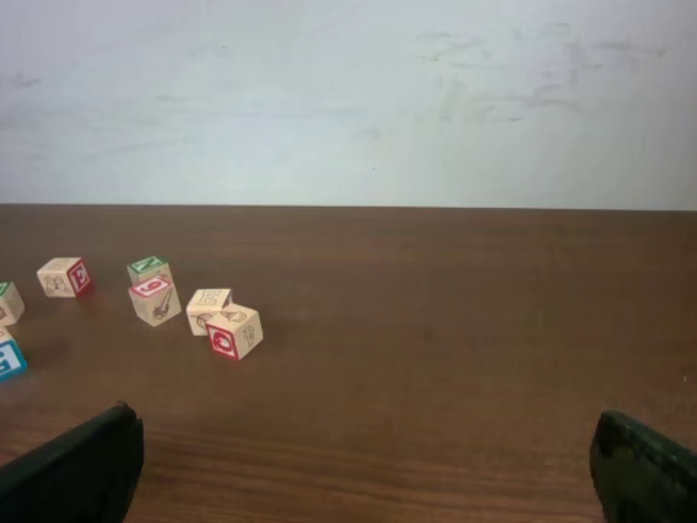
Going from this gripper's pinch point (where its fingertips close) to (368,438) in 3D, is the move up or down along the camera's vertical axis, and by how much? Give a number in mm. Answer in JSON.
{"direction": "down", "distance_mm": 81}

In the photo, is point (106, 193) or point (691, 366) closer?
point (691, 366)

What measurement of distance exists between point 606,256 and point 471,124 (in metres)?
0.223

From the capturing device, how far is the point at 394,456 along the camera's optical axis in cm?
29.2

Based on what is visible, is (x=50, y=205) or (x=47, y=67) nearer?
(x=47, y=67)

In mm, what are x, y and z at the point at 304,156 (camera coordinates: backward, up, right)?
(-632, 140, -58)

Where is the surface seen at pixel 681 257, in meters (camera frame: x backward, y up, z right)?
(-0.483, 0.004, 0.354)

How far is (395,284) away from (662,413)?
24.5cm

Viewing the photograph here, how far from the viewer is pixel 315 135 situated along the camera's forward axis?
616 millimetres

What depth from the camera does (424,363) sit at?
0.366 m

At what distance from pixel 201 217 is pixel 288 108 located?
0.619 feet

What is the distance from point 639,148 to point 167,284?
557 millimetres

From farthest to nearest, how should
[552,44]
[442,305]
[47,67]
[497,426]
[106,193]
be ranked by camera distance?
[106,193], [47,67], [552,44], [442,305], [497,426]

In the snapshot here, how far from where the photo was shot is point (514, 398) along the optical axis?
328 mm

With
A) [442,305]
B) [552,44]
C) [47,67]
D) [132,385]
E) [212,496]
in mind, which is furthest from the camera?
[47,67]

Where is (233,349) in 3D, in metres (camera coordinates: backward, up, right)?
(-0.382, -0.071, -0.092)

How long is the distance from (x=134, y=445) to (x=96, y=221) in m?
0.640

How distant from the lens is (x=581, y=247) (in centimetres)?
51.6

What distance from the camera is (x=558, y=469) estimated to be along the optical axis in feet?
0.906

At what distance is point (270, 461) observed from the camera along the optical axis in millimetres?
296

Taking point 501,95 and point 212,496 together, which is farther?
point 501,95

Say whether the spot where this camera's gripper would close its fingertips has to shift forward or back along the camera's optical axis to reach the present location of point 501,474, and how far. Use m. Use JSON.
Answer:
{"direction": "forward", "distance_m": 0.182}

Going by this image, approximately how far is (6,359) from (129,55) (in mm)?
405

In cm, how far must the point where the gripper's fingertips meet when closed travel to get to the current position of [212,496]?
22.3

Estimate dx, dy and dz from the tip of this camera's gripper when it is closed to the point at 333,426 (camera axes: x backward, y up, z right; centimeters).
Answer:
(-22.3, -7.6, -1.3)

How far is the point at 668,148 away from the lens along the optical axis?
1.810ft

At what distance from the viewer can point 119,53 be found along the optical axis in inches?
23.66
